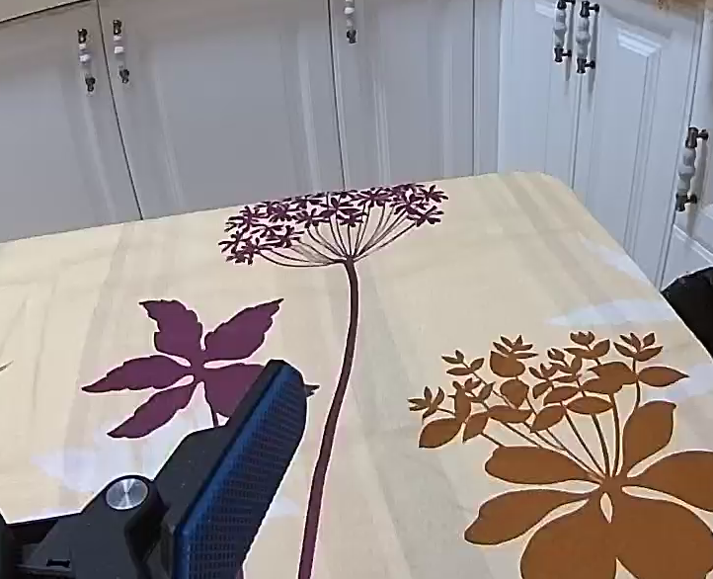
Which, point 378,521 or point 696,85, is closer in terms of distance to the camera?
point 378,521

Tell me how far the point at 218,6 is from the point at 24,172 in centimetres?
51.4

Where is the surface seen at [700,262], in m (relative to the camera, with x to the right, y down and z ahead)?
(0.453, -0.028, 0.712)

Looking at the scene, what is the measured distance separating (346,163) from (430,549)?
1086 millimetres

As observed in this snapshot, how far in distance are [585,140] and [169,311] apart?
790 mm

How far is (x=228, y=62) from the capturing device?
1070 mm

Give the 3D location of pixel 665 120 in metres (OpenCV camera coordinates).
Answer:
(0.409, -0.225, 0.712)

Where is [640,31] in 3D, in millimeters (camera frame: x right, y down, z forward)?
(380, -355, 710)

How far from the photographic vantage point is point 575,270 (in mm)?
361

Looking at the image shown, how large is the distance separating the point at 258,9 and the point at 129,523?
1.098 metres

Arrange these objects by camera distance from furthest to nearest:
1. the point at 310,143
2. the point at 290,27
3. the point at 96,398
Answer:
the point at 310,143, the point at 290,27, the point at 96,398

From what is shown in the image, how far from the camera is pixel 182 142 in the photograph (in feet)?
3.740

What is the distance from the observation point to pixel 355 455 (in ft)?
0.905

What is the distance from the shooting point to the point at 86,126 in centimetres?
106.9

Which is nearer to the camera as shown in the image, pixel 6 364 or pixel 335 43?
pixel 6 364

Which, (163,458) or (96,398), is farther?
(96,398)

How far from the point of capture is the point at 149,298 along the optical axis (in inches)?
15.40

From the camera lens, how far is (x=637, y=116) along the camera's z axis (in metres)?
0.769

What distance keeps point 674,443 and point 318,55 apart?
1021mm

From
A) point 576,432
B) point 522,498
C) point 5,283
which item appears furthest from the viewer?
point 5,283

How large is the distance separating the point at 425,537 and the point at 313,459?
0.217ft

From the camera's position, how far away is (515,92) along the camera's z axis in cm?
114.1

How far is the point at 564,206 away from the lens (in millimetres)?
424
